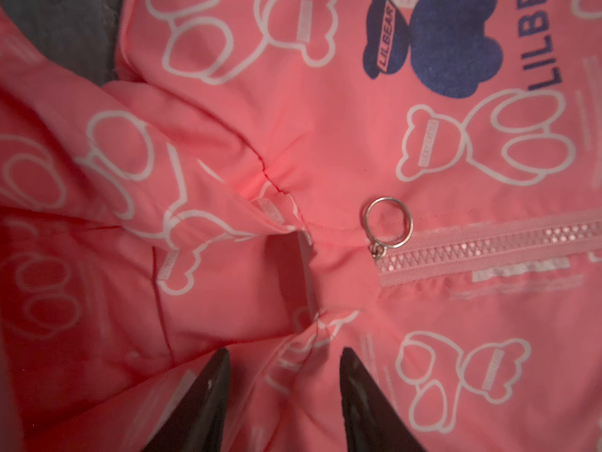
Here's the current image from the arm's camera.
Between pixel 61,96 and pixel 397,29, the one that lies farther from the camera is pixel 397,29.
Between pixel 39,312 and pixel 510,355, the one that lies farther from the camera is pixel 510,355.
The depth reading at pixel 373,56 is 0.10 m.
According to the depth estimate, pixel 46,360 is 0.10 m from the camera.
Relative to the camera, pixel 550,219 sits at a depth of 0.11 m.
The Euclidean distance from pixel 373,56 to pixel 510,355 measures 0.14 m.
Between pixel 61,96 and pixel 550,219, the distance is 0.19 m.
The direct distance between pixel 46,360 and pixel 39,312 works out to 0.02 m.
